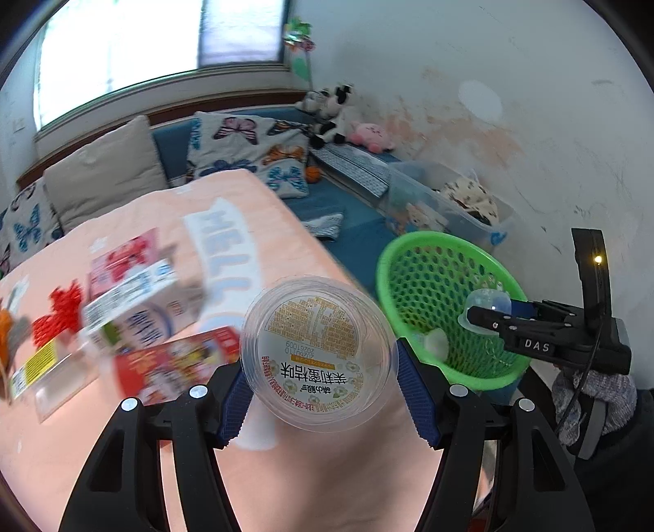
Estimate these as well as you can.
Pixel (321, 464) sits 15.9 cm from the camera.
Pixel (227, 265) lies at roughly 30.7 cm from the camera.
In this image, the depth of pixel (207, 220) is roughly 37.4 cm.
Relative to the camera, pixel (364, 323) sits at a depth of 10.6 cm.
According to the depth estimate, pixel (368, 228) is 93.0 cm from the camera.
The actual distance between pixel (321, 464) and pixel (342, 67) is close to 162.3 cm.
